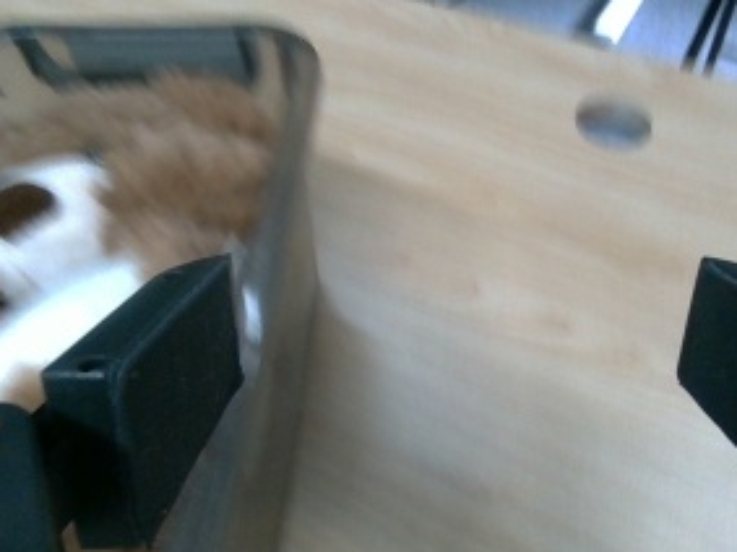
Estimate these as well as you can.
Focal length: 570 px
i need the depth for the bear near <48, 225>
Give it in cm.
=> Approx. 20.0 centimetres
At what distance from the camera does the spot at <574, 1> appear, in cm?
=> Approx. 146.3 centimetres
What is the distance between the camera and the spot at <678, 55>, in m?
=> Approx. 1.294 metres
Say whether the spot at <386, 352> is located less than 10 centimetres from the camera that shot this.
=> No
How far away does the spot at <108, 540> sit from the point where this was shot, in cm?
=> Approx. 7.0 centimetres
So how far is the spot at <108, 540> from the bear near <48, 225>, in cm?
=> Approx. 16.0 centimetres
